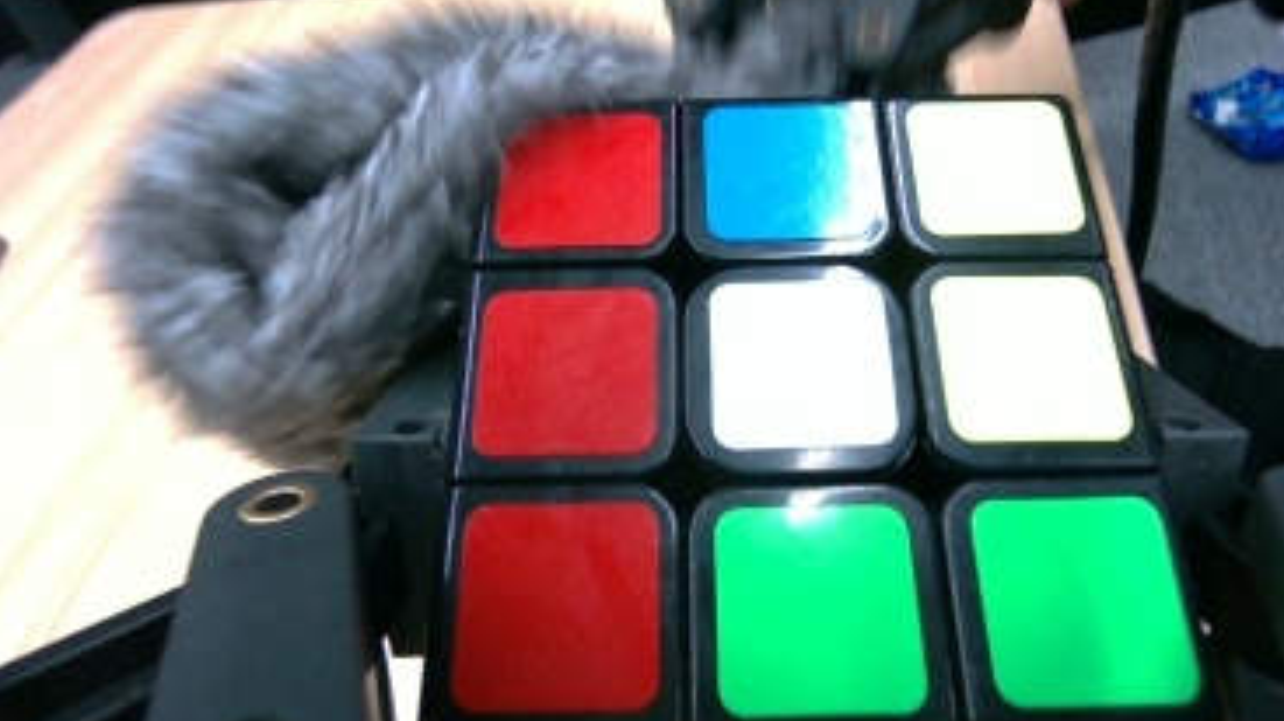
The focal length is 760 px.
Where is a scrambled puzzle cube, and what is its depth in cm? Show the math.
Pixel: (806, 414)
Edge pixels: (451, 430), (1147, 418)
Span in the image = √((1147 - 451)² + (430 - 418)²) = 696 px
Real span ≈ 6.5 cm
Distance from the camera = focal length · real span / span in the image = 760 · 6.5 / 696 = 7.1 cm
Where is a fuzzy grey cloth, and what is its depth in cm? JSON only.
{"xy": [281, 267], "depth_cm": 9.6}
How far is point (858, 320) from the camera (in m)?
0.075
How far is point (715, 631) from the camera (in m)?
0.064
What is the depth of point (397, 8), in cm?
45.7
